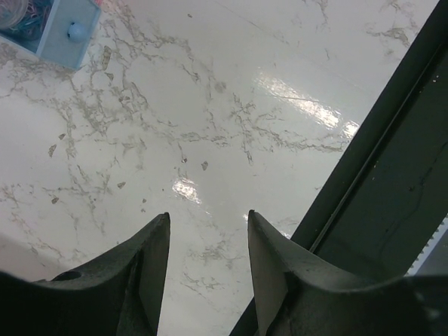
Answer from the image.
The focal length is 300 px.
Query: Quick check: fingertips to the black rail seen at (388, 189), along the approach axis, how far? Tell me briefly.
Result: That'd be 14.1 centimetres.
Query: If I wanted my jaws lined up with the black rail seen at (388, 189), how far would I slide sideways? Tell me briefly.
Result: About 21.9 centimetres to the right, I think.
